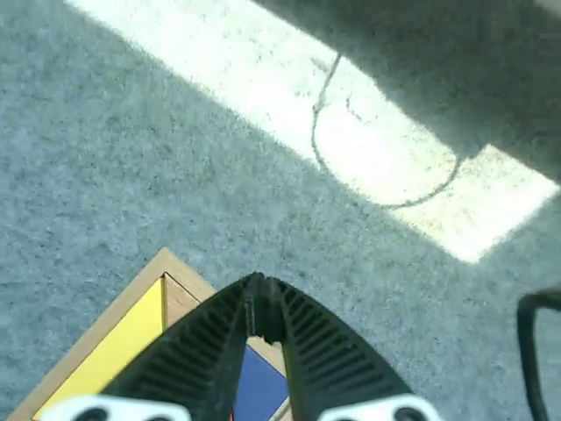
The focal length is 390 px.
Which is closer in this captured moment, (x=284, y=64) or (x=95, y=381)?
(x=95, y=381)

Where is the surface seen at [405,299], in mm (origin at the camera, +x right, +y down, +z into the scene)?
(69, 53, 237)

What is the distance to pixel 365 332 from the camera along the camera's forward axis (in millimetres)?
233

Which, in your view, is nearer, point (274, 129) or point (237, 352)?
point (237, 352)

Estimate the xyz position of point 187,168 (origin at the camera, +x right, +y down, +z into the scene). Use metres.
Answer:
(-0.061, -0.025, 0.234)

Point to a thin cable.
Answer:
(387,205)

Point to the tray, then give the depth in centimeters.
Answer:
(105, 323), 21.4 centimeters

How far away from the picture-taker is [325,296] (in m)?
0.234

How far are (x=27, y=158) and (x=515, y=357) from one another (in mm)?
310

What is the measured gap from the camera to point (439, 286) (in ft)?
0.785

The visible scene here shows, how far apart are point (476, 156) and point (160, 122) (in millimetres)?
195

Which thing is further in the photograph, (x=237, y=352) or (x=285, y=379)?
(x=285, y=379)

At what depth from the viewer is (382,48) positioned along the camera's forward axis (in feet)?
0.827

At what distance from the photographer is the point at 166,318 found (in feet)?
0.707

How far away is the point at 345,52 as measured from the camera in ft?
0.820

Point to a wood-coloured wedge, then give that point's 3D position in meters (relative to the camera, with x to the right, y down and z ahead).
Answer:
(180, 303), at (-0.060, 0.050, 0.216)

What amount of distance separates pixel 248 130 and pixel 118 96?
78 millimetres

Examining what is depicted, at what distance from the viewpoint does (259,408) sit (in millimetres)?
216

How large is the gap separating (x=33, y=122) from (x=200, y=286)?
0.136 meters

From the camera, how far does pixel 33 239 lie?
0.734ft

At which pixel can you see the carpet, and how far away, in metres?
[88,131], 0.231 metres
